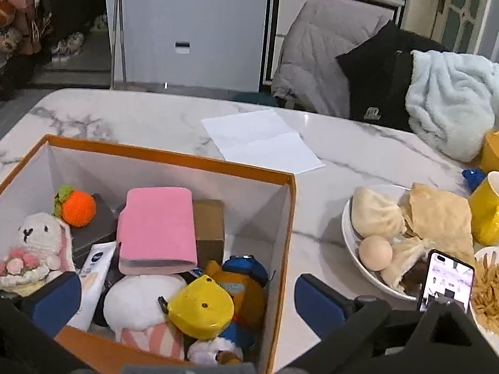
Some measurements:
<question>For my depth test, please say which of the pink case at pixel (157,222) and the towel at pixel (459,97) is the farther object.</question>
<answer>The towel lies farther out.</answer>
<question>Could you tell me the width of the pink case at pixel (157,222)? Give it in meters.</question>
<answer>It measures about 0.078 meters.</answer>
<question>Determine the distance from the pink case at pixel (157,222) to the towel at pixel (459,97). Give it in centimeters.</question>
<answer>61.7 centimeters or so.</answer>
